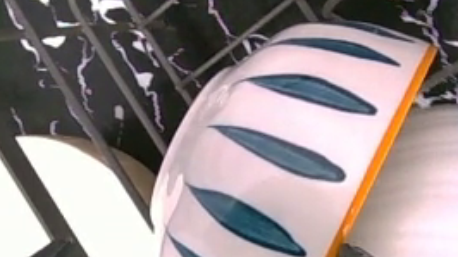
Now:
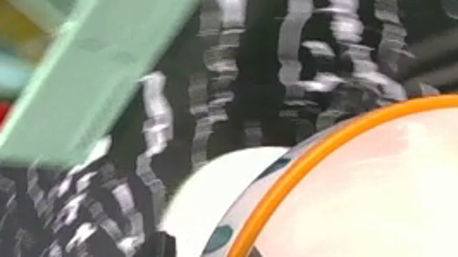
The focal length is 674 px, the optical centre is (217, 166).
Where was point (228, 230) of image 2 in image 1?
moved
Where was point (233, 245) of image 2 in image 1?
moved
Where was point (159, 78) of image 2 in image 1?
out of view
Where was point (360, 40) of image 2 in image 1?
out of view
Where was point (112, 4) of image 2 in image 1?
out of view
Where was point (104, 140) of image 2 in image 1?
out of view
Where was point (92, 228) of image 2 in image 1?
out of view
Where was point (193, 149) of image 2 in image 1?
out of view
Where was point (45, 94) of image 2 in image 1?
out of view
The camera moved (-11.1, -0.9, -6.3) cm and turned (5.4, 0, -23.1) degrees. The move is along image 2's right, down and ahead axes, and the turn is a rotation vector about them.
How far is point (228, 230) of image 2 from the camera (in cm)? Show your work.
Same point in image 1: it moved, so can't triangulate
Depth ≈ 13.0 cm
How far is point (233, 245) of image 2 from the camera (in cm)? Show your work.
Same point in image 1: it moved, so can't triangulate
Depth ≈ 12.2 cm
